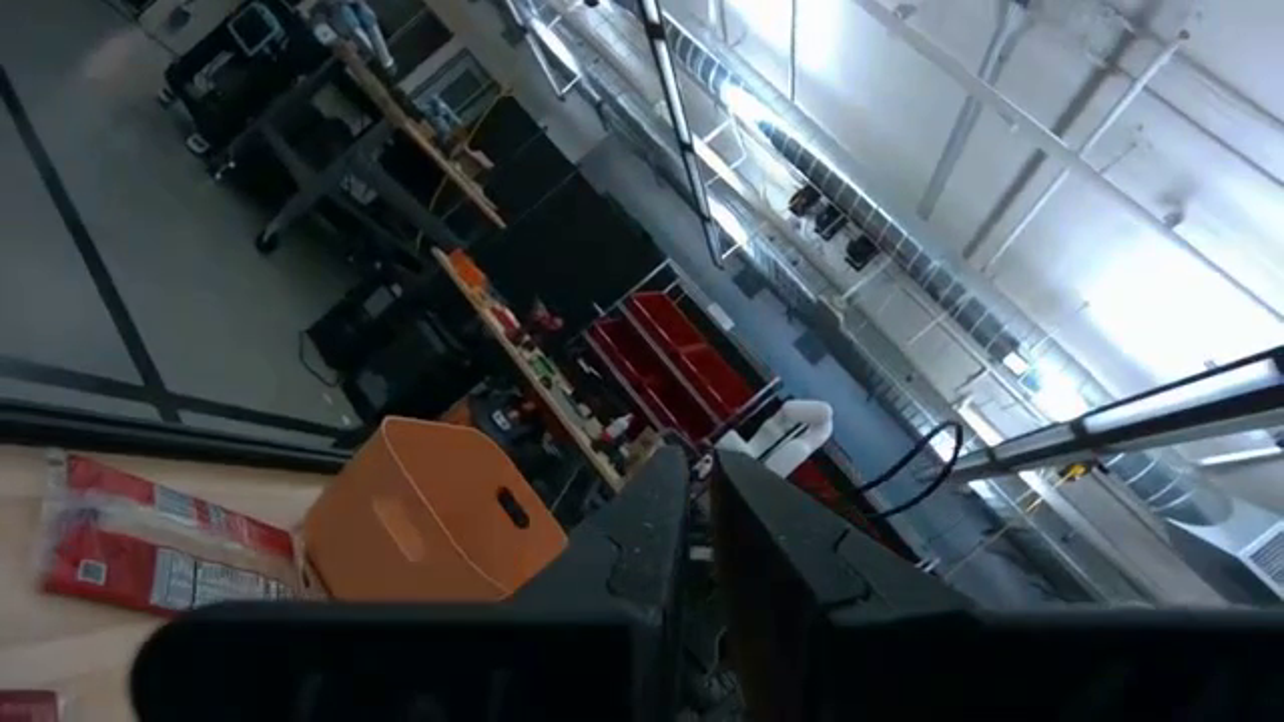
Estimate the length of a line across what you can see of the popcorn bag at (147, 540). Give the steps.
True size ~ 16.2 cm
Endpoints: (45, 520), (297, 570)
Apparent size = sqrt((297 - 45)**2 + (570 - 520)**2) = 257 px
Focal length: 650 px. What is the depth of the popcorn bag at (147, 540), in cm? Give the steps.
Distance = focal length * true size / apparent size = 650 * 16.2 / 257 = 41.0 cm
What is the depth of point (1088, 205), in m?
2.918
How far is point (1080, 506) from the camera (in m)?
3.959
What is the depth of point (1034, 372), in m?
3.577
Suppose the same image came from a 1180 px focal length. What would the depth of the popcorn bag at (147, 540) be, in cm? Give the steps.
Distance = focal length * true size / apparent size = 1180 * 16.2 / 257 = 74.4 cm
